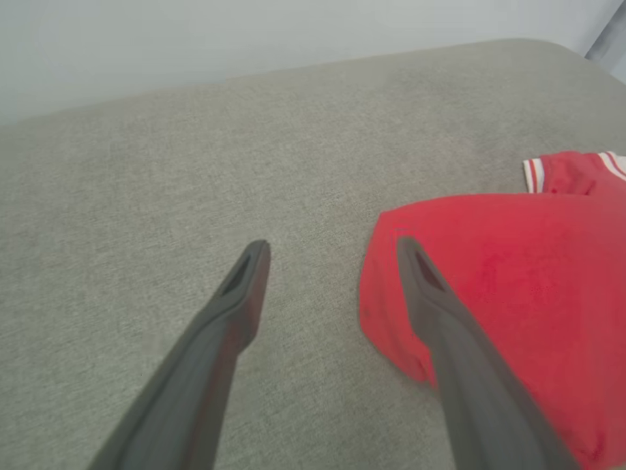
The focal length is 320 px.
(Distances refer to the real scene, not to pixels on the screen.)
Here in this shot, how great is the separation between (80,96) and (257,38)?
260mm

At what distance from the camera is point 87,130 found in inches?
11.41

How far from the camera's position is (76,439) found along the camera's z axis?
6.32 inches

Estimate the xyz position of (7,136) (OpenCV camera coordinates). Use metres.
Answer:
(-0.263, -0.085, 0.289)

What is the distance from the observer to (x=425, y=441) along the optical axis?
0.164m

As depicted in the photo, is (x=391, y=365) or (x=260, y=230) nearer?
(x=391, y=365)

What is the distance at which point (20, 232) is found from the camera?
22.4 cm

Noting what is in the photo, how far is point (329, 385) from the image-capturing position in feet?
0.574

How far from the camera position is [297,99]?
1.045 feet

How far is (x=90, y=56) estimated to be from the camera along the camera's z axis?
0.423 meters

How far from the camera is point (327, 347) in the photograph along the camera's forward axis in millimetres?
185

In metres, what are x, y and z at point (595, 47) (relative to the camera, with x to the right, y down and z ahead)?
(0.820, -0.550, 0.798)

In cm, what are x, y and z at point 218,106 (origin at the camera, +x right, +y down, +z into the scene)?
(-8.9, -12.2, 30.9)

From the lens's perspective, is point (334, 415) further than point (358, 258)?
No

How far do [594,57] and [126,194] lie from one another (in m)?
1.206

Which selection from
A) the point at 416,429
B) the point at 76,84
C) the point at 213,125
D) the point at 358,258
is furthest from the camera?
the point at 76,84

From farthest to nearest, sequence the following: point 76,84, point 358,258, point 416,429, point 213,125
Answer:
point 76,84, point 213,125, point 358,258, point 416,429

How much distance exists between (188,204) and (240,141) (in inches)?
2.97

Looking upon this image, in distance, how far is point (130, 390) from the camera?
0.172 metres

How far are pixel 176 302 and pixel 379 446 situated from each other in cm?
13.7

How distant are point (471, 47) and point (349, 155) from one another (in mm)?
322

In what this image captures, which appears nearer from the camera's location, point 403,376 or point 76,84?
point 403,376

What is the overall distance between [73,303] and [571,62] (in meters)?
0.649
